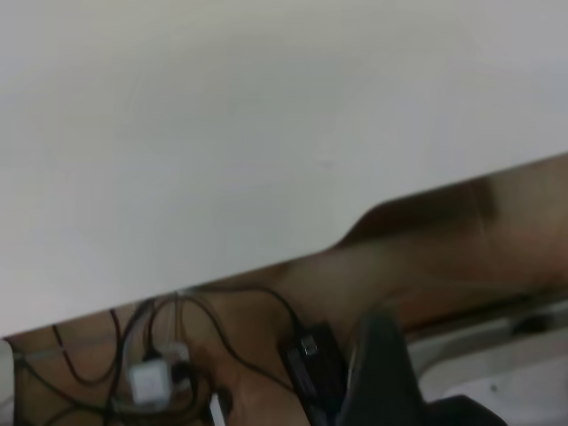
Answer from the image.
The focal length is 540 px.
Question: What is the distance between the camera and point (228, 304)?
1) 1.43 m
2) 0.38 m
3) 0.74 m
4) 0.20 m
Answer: 1

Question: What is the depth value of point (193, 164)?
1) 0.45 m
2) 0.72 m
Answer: 1

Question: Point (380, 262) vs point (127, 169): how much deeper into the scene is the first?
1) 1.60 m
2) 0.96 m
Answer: 2

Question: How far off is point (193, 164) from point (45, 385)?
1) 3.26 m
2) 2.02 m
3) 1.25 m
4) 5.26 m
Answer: 3

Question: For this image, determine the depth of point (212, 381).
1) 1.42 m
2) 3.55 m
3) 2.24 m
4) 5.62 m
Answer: 1

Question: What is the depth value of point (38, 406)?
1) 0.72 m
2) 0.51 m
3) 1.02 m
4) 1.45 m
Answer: 4

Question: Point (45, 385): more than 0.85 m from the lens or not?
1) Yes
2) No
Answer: 1

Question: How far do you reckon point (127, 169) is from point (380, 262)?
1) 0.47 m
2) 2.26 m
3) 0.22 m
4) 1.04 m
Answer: 4

